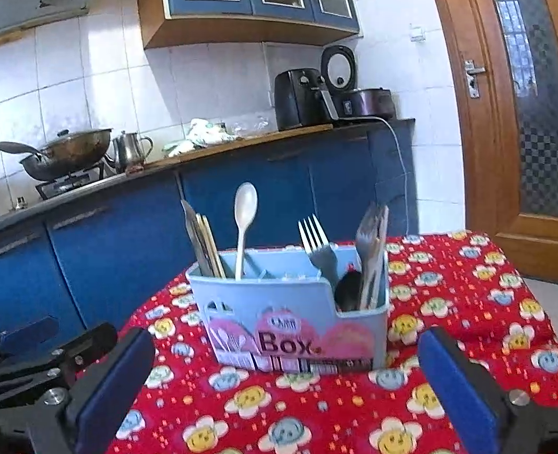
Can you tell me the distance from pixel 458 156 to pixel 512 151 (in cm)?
29.5

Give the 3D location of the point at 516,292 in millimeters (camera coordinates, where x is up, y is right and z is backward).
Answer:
(-79, 296, -313)

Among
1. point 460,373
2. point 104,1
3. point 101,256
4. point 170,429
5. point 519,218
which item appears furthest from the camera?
point 519,218

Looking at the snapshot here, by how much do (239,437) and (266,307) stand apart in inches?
4.65

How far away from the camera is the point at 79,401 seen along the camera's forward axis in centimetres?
6.2

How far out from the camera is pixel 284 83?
1.325 m

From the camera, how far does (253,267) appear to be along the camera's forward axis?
0.341 m

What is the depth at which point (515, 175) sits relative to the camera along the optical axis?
3.738 ft

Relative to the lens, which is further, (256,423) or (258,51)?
(258,51)

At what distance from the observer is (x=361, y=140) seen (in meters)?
1.272

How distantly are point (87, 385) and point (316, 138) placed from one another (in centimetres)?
112.2

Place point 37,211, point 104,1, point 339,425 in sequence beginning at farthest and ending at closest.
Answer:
1. point 104,1
2. point 37,211
3. point 339,425

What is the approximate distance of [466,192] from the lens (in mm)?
1359

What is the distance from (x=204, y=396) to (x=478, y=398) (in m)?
0.274

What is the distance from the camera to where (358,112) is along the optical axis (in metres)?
1.450

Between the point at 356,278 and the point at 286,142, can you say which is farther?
the point at 286,142

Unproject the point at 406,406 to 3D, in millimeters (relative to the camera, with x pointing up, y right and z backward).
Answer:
(-146, 104, -217)

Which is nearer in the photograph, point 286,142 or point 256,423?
point 256,423

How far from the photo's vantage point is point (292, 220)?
3.582 ft

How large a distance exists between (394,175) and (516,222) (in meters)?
0.646

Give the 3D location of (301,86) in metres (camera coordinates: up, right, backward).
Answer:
(0.605, 0.094, -1.286)

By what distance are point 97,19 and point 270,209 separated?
1.108 meters

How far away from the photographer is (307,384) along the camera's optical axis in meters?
0.272
